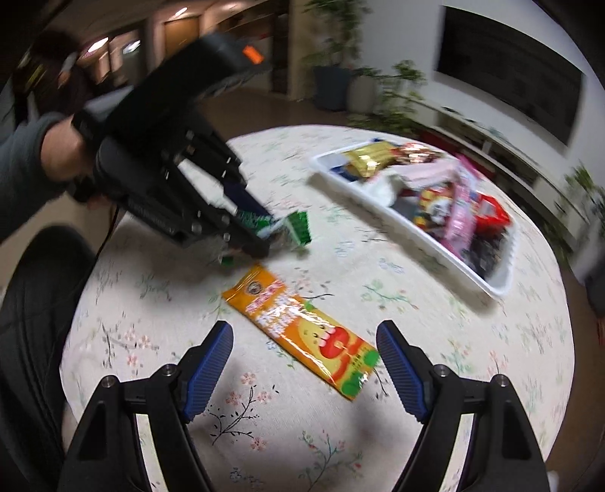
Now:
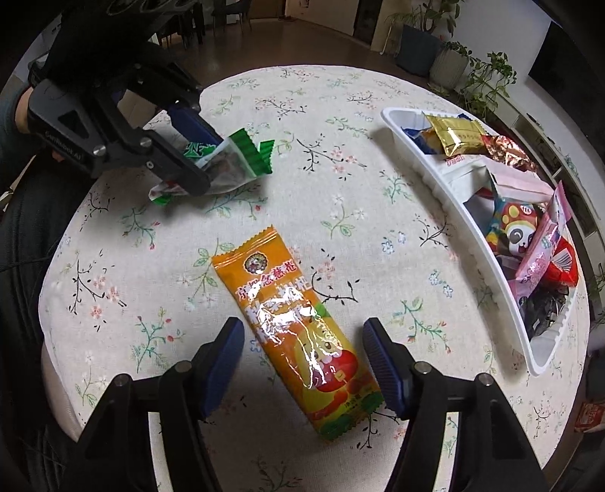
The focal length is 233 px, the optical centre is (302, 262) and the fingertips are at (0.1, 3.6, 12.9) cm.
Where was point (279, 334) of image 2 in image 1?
[286, 328]
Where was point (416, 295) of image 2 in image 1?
[374, 278]
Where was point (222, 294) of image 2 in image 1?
[235, 317]
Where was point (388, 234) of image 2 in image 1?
[340, 245]
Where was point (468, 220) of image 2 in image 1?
[396, 216]
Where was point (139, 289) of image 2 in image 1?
[168, 332]
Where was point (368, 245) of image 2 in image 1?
[327, 256]
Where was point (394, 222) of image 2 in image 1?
[341, 236]
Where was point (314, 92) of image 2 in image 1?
[256, 159]
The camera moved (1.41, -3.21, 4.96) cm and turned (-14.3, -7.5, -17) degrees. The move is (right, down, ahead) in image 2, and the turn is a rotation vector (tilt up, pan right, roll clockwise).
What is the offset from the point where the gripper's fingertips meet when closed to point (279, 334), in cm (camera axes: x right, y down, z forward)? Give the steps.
In image 1: (286, 328)
Lens distortion: small
With the camera's turn undone = (286, 328) rotated by (14.3, 7.5, 17) degrees = (307, 266)
Parallax in y = 266 - 334 = -68 px
Pixels from centre = 266 - 262 = 4 px
Depth = (focal length * move down - pixels from centre * move ahead) / parallax = (233 * (-3.21) - 4 * 4.96) / (-68) = (-747.93 - 19.84) / (-68) = -767.77 / (-68) = 11.3 cm
Right of the camera = (x - centre x) * depth / focal length = (279 - 302) * 11.3 / 233 = -1.1 cm
Down from the camera = (y - centre y) * depth / focal length = (334 - 262) * 11.3 / 233 = 3.5 cm
Offset = (right, down, depth) - fingertips = (-1.1, 3.5, 11.3) - (0.1, 3.6, 12.9) = (-1.2, -0.1, -1.6) cm
Between the fingers? yes
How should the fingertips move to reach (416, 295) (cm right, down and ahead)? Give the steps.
In image 1: (374, 278)
Lens distortion: small
With the camera's turn undone = (374, 278) rotated by (14.3, 7.5, 17) degrees = (409, 246)
Parallax in y = 246 - 295 = -49 px
Pixels from centre = 246 - 262 = -16 px
Depth = (focal length * move down - pixels from centre * move ahead) / parallax = (233 * (-3.21) - (-16) * 4.96) / (-49) = (-747.93 - (-79.36)) / (-49) = -668.57 / (-49) = 13.6 cm
Right of the camera ~ 7.3 cm
Down from the camera ~ 2.1 cm
Offset = (right, down, depth) - fingertips = (7.3, 2.1, 13.6) - (0.1, 3.6, 12.9) = (7.2, -1.5, 0.7) cm
Between the fingers? no
